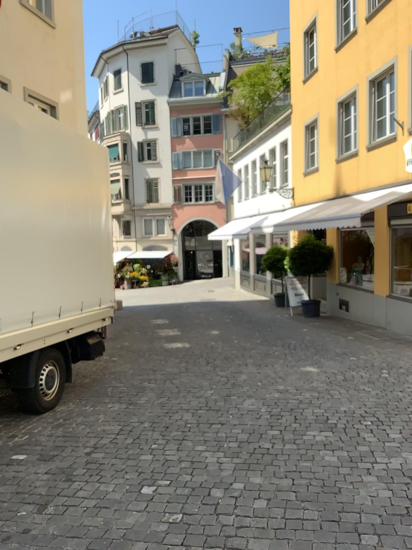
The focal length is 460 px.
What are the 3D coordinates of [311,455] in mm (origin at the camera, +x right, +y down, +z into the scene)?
(785, 1369, 3477)

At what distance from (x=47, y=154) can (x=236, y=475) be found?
3.67 m

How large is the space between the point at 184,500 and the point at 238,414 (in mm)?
1693

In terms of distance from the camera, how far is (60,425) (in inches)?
175

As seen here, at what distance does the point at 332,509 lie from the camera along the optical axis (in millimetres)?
2705

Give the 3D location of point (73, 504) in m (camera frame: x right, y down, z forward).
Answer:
(-0.85, 1.46, 2.92)

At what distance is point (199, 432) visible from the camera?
4082 millimetres

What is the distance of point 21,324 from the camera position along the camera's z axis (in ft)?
14.3

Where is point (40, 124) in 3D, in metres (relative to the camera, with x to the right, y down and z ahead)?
(-1.71, -1.53, 4.76)

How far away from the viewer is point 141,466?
11.2 ft

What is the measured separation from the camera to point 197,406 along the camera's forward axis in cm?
484

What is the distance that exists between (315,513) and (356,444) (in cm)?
114

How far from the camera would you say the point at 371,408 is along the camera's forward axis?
458 cm

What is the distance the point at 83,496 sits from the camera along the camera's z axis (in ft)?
9.90

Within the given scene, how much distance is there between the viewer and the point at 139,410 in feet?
15.8
